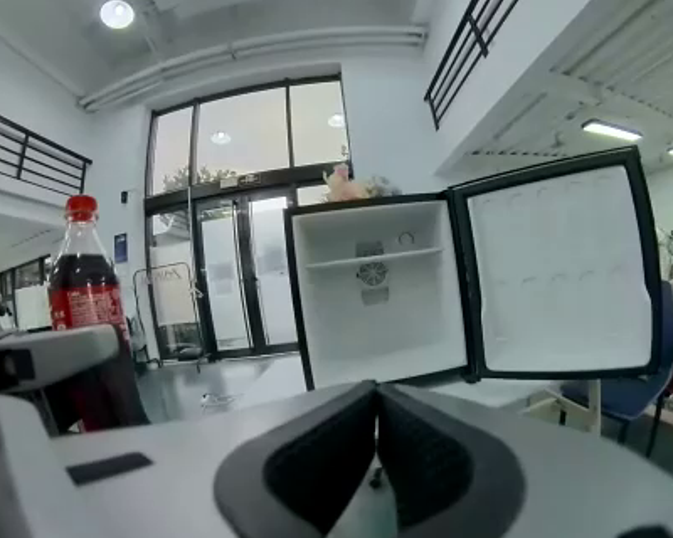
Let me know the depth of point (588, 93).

Close to 152.2 centimeters.

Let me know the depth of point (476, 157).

Close to 341.3 centimeters.

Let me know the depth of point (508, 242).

Close to 47.5 centimeters.

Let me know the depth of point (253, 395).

Close to 82.9 centimeters.

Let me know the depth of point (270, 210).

Close to 399.3 centimeters.

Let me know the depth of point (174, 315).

Close to 413.1 centimeters.

